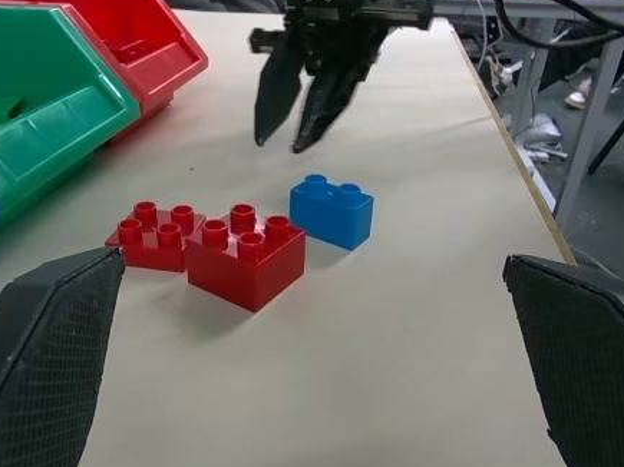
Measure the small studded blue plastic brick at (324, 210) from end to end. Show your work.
True span: about 3.7 cm
Edges: (290, 201), (370, 222)
Apparent span = sqrt((370 - 290)^2 + (222 - 201)^2) = 83 px
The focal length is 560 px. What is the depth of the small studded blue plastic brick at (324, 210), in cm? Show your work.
Distance = focal length * true span / apparent span = 560 * 3.7 / 83 = 25.0 cm
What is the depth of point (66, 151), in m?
0.252
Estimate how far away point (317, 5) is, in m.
0.293
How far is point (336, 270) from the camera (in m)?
0.228
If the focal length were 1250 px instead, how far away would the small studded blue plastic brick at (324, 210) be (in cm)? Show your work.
Distance = focal length * true span / apparent span = 1250 * 3.7 / 83 = 55.7 cm
